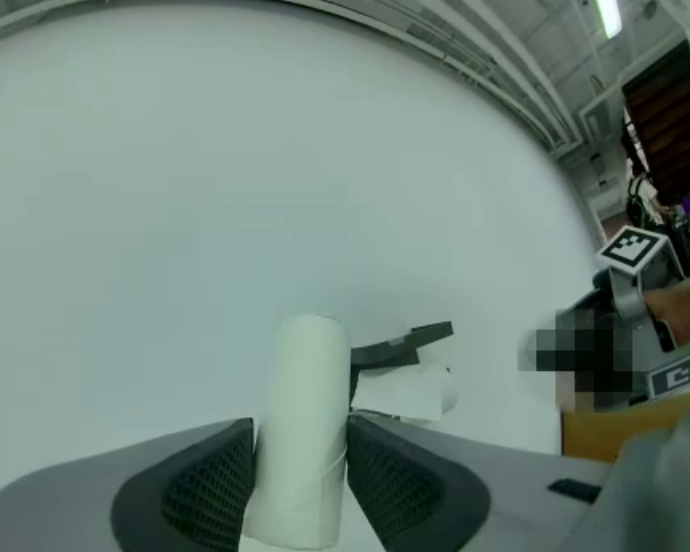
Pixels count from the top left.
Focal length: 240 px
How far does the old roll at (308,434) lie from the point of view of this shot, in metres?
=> Roughly 0.098 metres.
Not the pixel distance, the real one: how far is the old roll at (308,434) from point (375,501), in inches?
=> Roughly 1.7 inches.
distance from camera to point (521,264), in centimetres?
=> Roughly 78.6 centimetres.
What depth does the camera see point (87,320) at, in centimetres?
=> Roughly 20.7 centimetres.
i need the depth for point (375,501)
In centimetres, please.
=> Roughly 8.2 centimetres.
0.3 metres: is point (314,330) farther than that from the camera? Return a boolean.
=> False
